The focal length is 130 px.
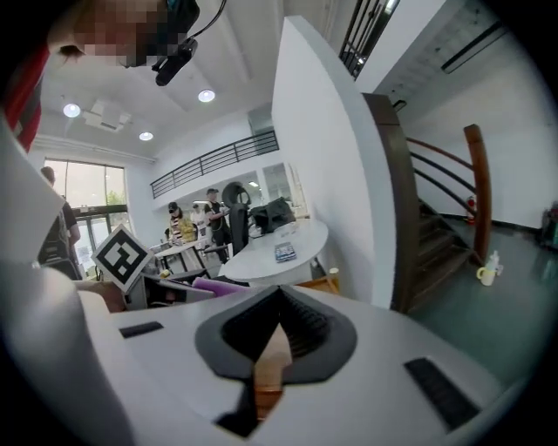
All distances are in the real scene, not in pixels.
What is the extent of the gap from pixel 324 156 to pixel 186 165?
18.084ft

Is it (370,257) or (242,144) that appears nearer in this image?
(370,257)

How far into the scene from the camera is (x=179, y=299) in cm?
14.8

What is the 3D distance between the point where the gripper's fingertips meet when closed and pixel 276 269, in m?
0.294

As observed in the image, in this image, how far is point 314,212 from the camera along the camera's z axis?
1.338 meters

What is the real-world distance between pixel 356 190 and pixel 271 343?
535 mm

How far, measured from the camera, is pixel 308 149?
93.8cm

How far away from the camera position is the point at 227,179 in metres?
4.247

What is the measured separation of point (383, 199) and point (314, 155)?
0.611 m

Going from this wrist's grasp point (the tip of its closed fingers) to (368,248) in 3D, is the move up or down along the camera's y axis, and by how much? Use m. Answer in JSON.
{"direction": "down", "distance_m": 0.053}

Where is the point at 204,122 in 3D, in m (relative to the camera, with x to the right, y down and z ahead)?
(-2.865, -3.781, 3.956)

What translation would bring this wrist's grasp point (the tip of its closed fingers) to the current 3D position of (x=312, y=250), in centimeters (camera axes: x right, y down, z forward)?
(12.7, 5.4, 35.3)

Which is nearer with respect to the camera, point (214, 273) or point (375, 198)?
point (375, 198)

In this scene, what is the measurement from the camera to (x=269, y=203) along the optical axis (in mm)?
1098

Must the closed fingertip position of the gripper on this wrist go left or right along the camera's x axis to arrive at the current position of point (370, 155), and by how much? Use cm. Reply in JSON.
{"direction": "right", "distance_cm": 30.8}

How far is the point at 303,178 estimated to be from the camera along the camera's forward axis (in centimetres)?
143.3

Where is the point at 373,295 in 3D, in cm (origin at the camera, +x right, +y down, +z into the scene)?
(38.9, 31.0, 43.3)

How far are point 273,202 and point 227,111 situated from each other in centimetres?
515.5

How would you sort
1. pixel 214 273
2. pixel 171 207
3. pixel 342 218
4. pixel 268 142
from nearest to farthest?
1. pixel 342 218
2. pixel 171 207
3. pixel 214 273
4. pixel 268 142

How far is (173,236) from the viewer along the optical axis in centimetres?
181.8

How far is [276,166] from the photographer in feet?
14.013

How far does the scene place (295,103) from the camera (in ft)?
2.748

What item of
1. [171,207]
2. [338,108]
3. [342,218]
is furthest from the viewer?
[171,207]

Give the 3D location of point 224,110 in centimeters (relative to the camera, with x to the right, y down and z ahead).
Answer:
(-205.0, -415.4, 387.0)

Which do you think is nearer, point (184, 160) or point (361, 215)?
point (361, 215)

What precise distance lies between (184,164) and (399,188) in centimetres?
597.4

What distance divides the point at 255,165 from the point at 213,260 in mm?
3181
